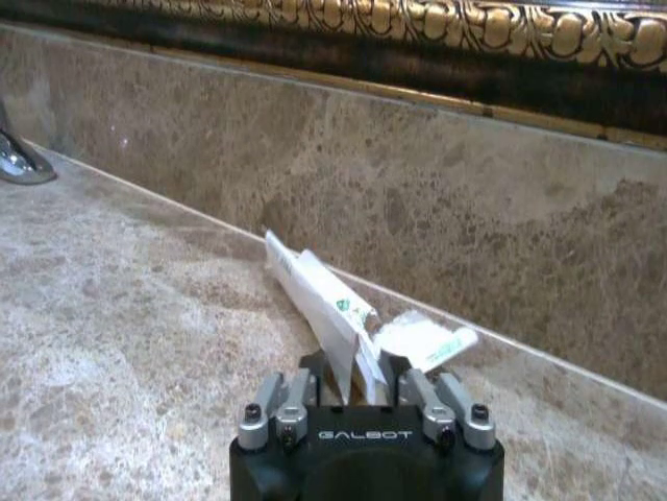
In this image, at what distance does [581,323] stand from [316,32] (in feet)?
0.849

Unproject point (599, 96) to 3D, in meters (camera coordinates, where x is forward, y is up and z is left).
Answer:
(0.207, 0.074, -0.163)

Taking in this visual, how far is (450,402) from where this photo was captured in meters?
0.142

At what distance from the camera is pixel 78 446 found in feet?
0.555

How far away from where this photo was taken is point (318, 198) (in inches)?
12.43

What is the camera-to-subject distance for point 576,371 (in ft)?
0.819

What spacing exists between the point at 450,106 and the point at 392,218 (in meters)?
0.079

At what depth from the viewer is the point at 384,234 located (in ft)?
0.969

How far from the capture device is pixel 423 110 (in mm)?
257

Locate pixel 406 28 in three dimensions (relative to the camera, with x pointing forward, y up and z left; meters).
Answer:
(0.238, 0.120, -0.051)

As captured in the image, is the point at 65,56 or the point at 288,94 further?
the point at 65,56

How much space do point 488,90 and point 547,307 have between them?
0.127 m

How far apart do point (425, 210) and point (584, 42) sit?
125mm

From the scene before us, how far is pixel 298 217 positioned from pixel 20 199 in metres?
0.315

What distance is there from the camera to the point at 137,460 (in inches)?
6.57

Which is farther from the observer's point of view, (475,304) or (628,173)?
(475,304)

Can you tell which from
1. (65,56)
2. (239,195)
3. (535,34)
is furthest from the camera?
(65,56)

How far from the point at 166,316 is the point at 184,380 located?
5.8 cm

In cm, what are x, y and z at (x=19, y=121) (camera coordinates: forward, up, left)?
(51.7, 15.4, 48.0)

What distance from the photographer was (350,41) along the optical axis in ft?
0.863

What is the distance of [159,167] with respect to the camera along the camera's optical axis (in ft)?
1.313

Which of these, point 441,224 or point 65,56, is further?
point 65,56

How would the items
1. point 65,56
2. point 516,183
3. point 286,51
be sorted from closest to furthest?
point 516,183
point 286,51
point 65,56
